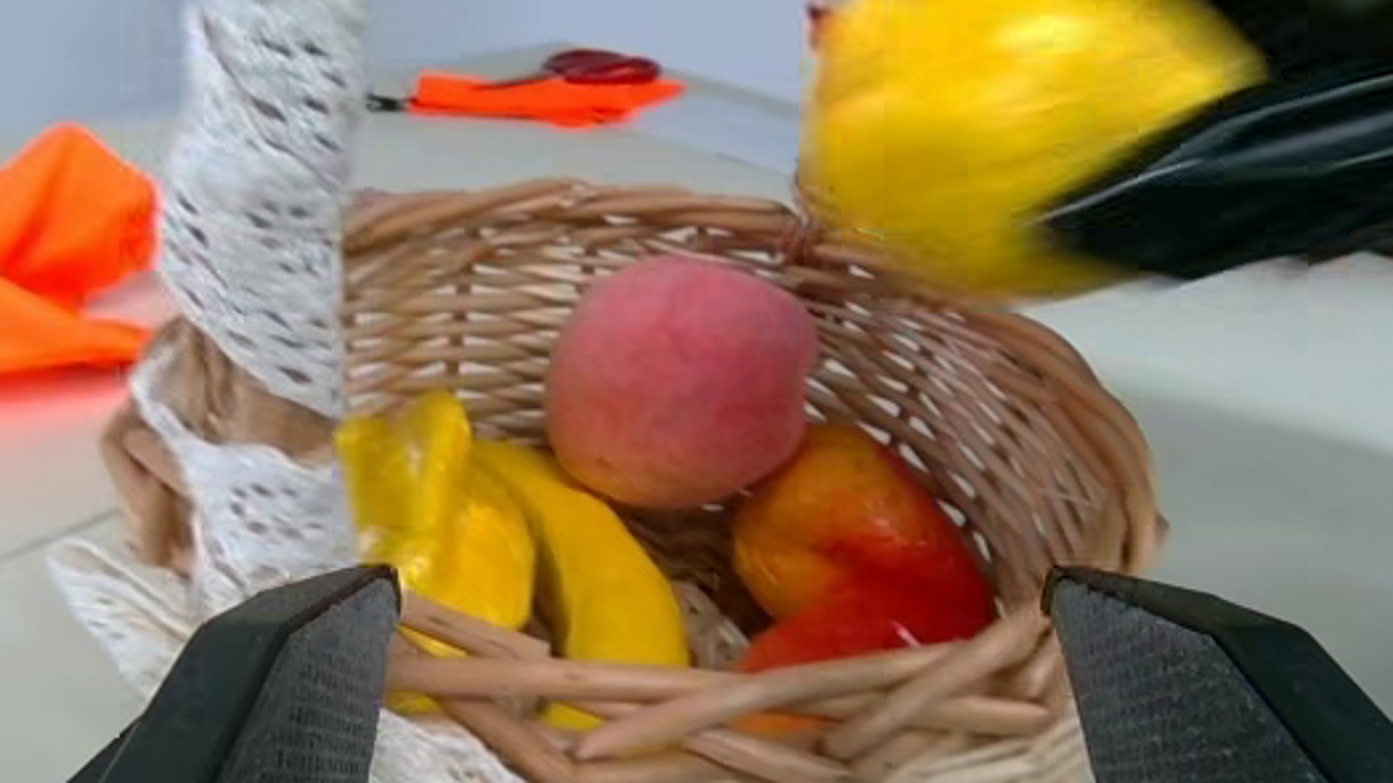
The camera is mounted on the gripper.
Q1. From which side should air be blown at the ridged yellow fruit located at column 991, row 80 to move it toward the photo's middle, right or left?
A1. Right

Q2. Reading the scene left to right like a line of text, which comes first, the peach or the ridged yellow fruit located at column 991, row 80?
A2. The peach

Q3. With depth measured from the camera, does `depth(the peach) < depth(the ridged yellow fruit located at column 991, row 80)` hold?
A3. No

